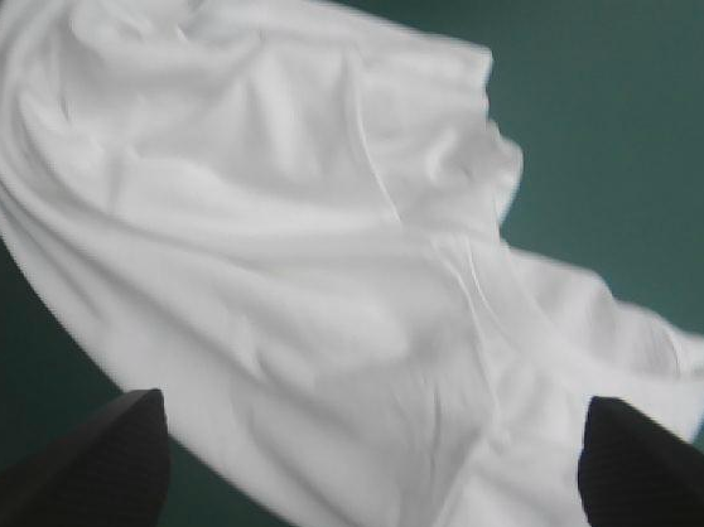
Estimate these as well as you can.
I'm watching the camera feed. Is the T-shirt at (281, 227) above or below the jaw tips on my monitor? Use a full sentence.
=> The T-shirt at (281, 227) appears above the jaw tips in the camera image.
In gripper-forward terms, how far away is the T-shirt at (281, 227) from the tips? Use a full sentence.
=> The forward distance from the fingertips along the approach axis to the T-shirt at (281, 227) is 19.6 centimetres.
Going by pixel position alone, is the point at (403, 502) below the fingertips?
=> Yes.
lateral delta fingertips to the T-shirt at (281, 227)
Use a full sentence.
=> The side offset from the fingertips to the T-shirt at (281, 227) works out to 4.5 centimetres to the left.
